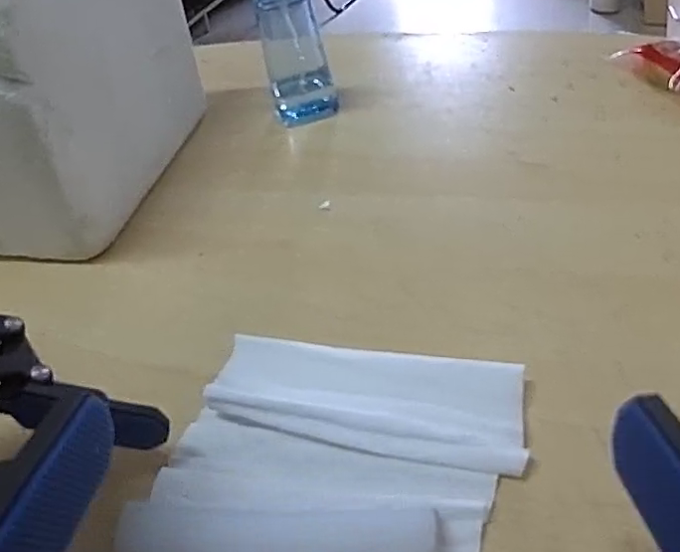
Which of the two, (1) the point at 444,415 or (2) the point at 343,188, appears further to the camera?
(2) the point at 343,188

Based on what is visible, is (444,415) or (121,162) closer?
(444,415)

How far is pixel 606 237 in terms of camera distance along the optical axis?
259 mm

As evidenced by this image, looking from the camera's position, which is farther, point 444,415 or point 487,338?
point 487,338

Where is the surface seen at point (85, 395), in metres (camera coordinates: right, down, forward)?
(-0.047, 0.023, 0.105)

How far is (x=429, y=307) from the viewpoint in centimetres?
25.0

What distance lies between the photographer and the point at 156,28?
13.52 inches

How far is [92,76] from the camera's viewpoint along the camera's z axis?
0.953ft

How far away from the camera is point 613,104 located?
33.9 centimetres

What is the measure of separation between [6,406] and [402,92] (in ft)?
1.016

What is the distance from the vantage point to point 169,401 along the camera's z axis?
238mm

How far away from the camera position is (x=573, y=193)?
286 millimetres

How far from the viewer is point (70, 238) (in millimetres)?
303

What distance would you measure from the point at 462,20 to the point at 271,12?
2.262m

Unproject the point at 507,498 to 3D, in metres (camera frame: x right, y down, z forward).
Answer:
(0.053, 0.073, 0.183)

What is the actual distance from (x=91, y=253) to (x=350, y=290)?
0.148 metres

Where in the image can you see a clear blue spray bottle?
[294,34]

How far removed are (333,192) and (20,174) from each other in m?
0.166

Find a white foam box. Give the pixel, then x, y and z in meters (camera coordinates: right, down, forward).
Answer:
(31,84), at (-0.145, -0.086, 0.248)
